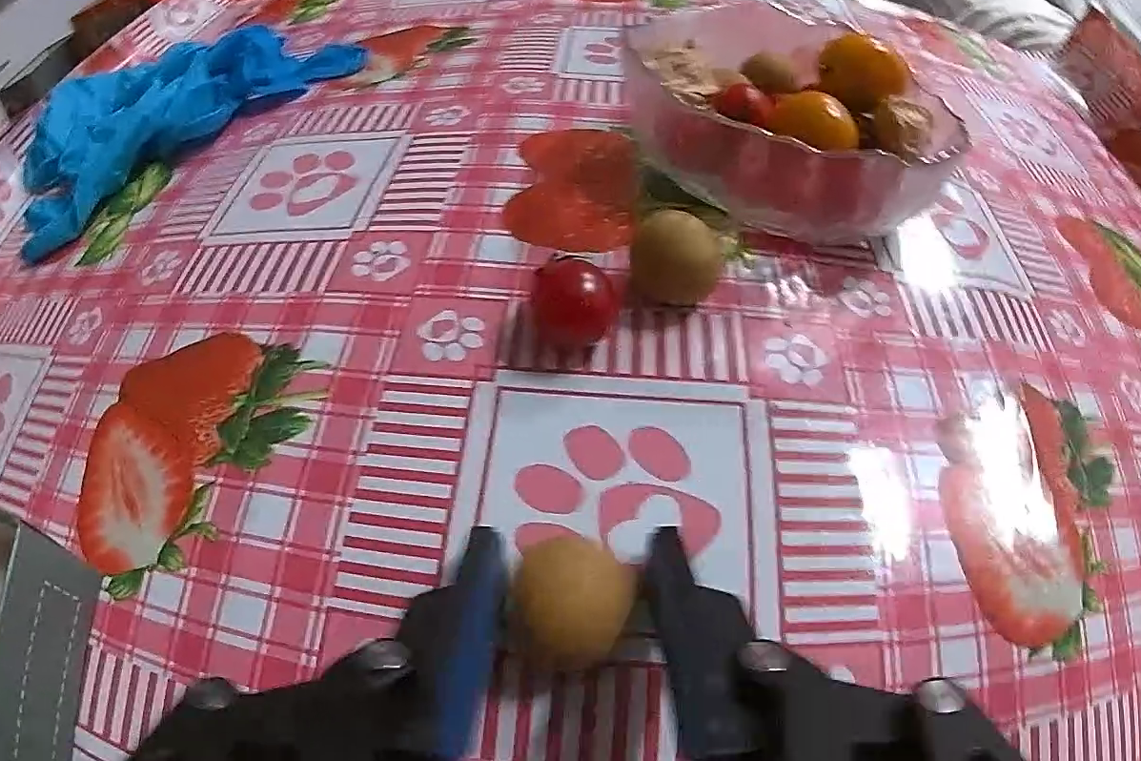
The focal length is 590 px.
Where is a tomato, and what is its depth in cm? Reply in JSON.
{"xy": [571, 290], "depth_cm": 14.7}
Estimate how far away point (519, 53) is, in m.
0.27
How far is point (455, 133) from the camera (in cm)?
22.2
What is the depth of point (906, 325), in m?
0.17
